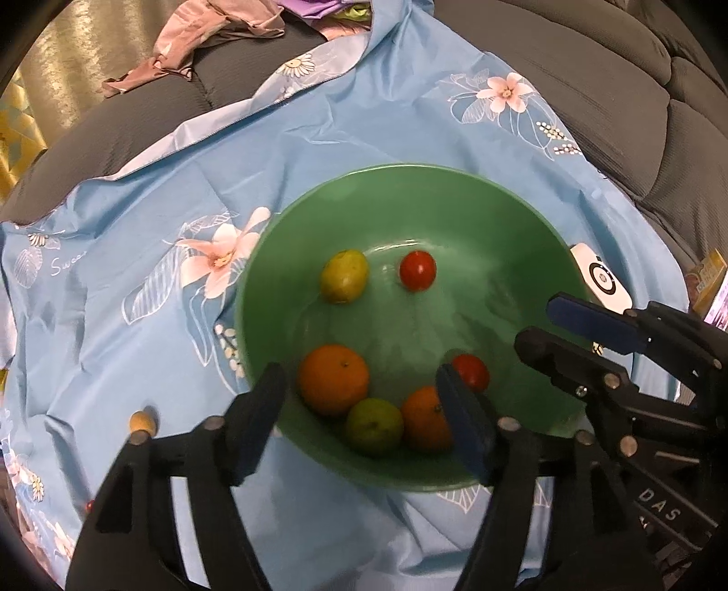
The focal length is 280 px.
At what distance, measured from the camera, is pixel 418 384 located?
0.601 feet

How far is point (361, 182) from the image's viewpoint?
192 mm

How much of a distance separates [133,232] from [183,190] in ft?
0.32

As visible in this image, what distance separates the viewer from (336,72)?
381mm

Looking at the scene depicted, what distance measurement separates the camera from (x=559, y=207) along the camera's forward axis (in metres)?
0.29

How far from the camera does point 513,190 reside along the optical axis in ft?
1.00

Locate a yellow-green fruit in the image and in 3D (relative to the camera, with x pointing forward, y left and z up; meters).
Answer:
[344, 276], at (0.201, 0.015, 0.015)

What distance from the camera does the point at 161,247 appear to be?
0.26m

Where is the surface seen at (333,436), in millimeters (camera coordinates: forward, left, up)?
(139, 18, -76)

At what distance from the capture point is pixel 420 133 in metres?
0.38

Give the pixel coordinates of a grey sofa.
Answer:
[614, 91]

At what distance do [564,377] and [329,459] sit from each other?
0.10m

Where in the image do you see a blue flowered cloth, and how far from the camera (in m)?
[159,205], 0.311 m

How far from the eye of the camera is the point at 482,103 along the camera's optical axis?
15.73 inches

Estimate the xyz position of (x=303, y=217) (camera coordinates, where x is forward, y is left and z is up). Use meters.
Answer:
(0.181, 0.042, 0.055)

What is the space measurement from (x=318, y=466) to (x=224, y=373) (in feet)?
0.33

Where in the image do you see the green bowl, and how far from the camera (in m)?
[410, 168], 0.190 m

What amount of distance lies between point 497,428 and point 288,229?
0.530ft

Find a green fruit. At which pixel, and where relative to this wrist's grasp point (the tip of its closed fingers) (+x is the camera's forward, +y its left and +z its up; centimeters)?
[374, 426], offset (0.2, -0.5, -3.2)

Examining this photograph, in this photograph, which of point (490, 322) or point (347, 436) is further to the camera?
point (490, 322)

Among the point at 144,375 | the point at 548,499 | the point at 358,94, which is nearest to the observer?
the point at 548,499

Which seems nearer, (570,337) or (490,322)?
(570,337)

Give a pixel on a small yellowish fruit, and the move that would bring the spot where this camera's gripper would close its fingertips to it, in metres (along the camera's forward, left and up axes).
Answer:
(142, 422), offset (0.024, 0.180, -0.066)
